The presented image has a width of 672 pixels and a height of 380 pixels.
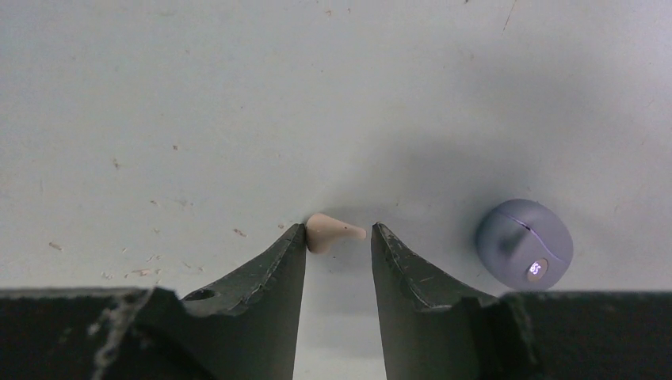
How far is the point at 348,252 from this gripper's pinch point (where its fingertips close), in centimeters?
2.0

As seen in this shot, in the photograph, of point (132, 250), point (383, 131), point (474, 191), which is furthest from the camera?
point (474, 191)

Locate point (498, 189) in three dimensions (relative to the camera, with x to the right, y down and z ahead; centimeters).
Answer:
(9.0, -0.1, 19.2)

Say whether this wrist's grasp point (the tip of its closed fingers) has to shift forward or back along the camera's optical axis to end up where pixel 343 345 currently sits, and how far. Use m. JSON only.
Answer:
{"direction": "forward", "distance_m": 0.032}

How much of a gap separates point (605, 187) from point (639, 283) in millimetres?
135

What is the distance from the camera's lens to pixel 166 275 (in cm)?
13.4

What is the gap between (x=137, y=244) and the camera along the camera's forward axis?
0.414 ft

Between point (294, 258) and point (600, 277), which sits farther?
point (600, 277)

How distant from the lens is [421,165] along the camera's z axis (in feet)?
0.545

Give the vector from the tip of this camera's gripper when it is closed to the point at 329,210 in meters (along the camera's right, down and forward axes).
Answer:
(-0.004, -0.008, 0.004)

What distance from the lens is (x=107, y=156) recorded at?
0.375 ft

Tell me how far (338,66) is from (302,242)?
71 mm

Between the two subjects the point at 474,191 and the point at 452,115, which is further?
the point at 474,191

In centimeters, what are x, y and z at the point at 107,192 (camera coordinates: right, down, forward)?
(-8.1, 0.0, 11.8)

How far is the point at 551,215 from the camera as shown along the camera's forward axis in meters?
0.184

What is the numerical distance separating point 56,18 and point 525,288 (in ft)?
0.766

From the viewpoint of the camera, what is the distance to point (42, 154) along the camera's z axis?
10.7 cm

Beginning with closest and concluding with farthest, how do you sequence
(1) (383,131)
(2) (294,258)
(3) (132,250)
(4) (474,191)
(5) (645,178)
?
(2) (294,258), (3) (132,250), (1) (383,131), (4) (474,191), (5) (645,178)

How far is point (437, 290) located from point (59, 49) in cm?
12.7

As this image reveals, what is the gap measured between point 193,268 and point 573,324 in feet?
0.439

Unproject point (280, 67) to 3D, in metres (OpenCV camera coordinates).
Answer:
(-0.022, -0.046, 0.127)

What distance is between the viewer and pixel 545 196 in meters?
0.210

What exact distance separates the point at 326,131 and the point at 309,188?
0.025 m

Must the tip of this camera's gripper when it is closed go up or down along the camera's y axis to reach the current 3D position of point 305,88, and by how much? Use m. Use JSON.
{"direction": "up", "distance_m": 0.057}

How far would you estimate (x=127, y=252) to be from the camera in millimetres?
126

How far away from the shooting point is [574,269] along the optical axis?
0.248 m
